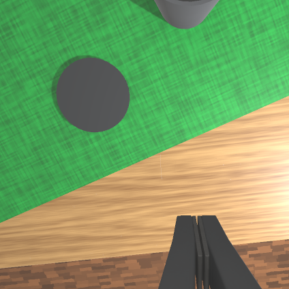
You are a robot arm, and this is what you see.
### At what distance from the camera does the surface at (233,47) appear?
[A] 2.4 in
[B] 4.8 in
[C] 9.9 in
C

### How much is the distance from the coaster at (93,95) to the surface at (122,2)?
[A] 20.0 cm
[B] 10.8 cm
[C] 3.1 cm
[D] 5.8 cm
B

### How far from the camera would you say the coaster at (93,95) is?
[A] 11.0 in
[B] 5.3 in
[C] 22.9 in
A

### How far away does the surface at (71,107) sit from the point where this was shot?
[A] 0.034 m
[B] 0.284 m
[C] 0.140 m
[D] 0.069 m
B

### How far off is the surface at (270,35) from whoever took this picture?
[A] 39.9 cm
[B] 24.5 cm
B

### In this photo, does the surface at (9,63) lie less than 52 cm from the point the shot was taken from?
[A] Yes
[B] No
A

